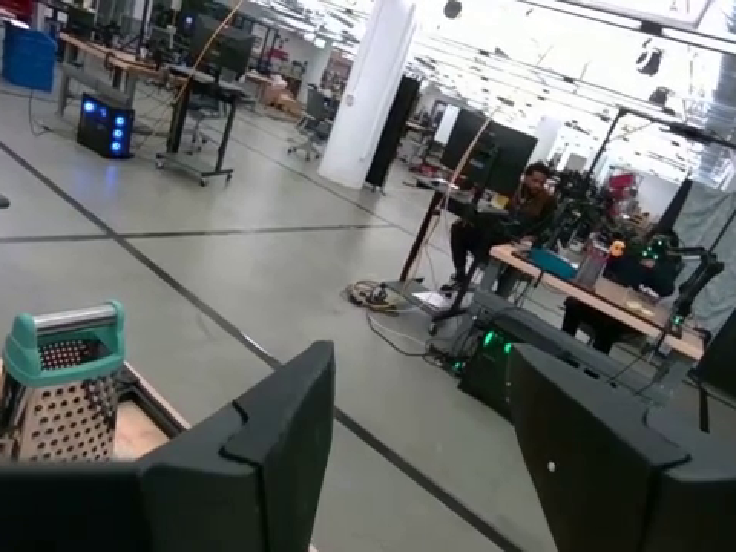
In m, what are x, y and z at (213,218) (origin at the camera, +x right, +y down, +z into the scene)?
(-1.356, -0.507, 4.442)

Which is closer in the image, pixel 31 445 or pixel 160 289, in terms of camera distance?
pixel 31 445

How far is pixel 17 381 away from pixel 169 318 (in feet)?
7.859

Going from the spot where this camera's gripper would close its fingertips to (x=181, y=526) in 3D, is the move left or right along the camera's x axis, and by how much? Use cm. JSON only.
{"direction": "left", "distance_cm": 2.9}

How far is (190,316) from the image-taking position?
2.925 metres

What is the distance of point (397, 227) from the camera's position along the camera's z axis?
19.979 ft

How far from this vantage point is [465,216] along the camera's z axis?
352.8cm

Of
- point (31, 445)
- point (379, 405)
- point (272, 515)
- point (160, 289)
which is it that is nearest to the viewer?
point (272, 515)

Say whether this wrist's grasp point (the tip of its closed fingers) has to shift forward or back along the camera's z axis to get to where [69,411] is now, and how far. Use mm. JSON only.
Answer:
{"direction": "forward", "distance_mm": 482}

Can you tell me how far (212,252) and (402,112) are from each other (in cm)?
329.7

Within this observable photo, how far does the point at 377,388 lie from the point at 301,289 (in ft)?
3.837

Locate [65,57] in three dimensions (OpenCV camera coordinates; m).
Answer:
(-3.442, -2.485, 5.727)

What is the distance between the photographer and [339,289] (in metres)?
4.003

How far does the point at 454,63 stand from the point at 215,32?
104.75 inches

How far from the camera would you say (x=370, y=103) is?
580.7cm

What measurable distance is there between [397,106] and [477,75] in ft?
3.243

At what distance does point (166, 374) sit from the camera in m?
2.395

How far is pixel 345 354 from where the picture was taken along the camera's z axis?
311.7 cm

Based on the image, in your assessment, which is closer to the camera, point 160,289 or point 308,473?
point 308,473

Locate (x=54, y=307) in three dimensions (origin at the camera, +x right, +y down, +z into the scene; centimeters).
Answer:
(-160.0, 16.0, 257.1)

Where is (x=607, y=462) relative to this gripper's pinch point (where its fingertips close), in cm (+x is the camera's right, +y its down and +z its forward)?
(2.0, 0.6, -4.2)

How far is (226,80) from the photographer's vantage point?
512.2cm

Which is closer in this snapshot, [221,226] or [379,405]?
[379,405]

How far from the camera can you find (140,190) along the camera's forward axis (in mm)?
4462

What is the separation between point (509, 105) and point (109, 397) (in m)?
5.790

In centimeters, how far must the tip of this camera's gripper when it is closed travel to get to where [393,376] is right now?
303.1

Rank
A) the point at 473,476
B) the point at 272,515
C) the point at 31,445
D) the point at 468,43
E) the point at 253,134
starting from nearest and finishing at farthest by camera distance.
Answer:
1. the point at 272,515
2. the point at 31,445
3. the point at 473,476
4. the point at 468,43
5. the point at 253,134
